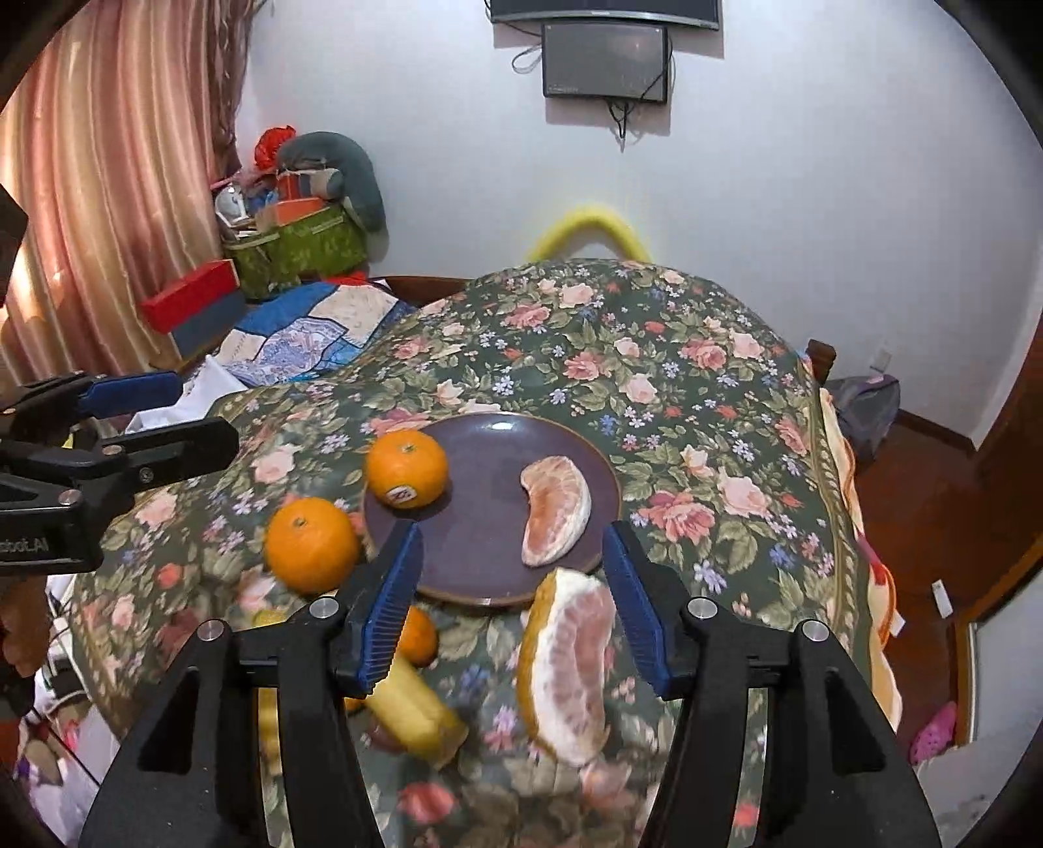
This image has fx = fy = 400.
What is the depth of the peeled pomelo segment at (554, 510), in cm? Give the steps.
Physical span ≈ 4.4 cm
Endpoints: (528, 511), (590, 510)
Span in the image = √((590 − 528)² + (511 − 510)²) = 62 px
Distance from the camera = focal length × physical span ÷ span in the image = 400 × 4.4 ÷ 62 = 28.4 cm
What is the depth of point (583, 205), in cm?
123.2
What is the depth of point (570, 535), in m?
0.26
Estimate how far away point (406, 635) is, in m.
0.20
